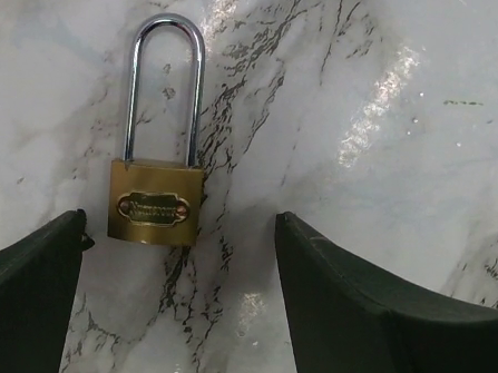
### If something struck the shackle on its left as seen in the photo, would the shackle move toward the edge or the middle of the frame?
the middle

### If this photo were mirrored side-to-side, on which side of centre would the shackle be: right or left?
right

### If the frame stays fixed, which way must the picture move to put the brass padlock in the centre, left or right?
right

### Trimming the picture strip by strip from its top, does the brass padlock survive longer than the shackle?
yes

